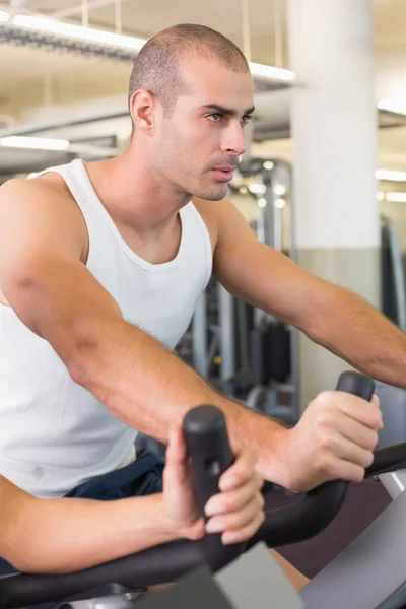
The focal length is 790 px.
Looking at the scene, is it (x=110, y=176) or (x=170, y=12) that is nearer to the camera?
(x=110, y=176)

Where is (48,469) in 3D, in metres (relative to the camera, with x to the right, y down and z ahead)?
(-0.24, 0.26, 1.23)

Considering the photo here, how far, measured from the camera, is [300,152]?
483cm

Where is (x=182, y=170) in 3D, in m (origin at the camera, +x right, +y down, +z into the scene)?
(-0.03, -0.21, 1.25)

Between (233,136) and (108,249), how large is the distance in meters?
0.26

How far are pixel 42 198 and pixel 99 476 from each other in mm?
447

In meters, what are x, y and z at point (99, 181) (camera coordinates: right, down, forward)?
(-0.17, -0.21, 1.32)

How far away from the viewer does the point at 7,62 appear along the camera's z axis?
8.72 m

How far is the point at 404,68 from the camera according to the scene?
7.74 metres

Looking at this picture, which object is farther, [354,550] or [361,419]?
[354,550]

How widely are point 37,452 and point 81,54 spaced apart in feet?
12.2

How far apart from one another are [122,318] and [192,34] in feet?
1.72

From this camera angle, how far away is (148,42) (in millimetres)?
1346

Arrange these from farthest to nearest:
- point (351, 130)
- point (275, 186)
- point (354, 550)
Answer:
point (275, 186)
point (351, 130)
point (354, 550)

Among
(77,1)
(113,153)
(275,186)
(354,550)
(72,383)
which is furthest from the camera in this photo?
(113,153)

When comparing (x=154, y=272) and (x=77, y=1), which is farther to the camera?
(x=77, y=1)

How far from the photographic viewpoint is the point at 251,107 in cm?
123

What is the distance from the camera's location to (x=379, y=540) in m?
0.99

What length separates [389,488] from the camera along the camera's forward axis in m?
1.08

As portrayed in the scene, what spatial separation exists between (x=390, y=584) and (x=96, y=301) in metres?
0.50

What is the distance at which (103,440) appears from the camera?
4.17 feet

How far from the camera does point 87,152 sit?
411 inches

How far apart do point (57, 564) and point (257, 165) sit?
5.09 m
